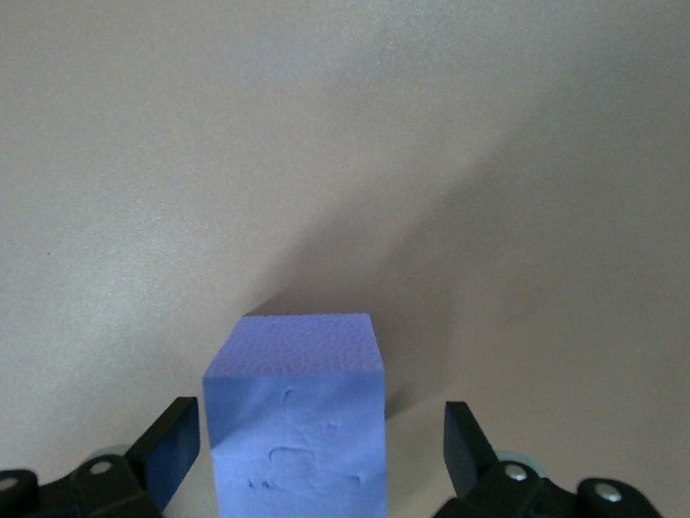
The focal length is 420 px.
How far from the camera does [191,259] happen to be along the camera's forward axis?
0.183 meters

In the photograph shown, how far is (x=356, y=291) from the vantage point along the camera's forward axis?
0.617 feet

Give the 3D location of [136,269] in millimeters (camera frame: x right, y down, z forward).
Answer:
(-93, 2, 183)

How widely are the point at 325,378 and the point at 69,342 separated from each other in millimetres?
134

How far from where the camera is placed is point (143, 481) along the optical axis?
11.2 cm

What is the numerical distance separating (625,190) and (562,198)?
0.028 meters

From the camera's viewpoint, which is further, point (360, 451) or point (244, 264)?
point (244, 264)

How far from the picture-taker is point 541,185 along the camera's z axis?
0.587ft

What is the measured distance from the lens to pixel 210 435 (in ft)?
0.443

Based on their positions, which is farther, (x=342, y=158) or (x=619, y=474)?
(x=619, y=474)

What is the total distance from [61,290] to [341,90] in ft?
0.492

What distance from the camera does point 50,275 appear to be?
0.599 feet

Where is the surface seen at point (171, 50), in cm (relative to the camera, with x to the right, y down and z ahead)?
(-6.9, -8.4, 16.3)

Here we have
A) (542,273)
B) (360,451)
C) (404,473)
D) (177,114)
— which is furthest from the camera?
(404,473)

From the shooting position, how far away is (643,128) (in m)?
0.175

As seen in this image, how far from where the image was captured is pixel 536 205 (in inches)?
7.13

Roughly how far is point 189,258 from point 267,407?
0.081m

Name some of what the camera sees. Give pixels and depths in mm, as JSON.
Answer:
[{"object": "purple block", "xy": [297, 426], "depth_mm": 135}]
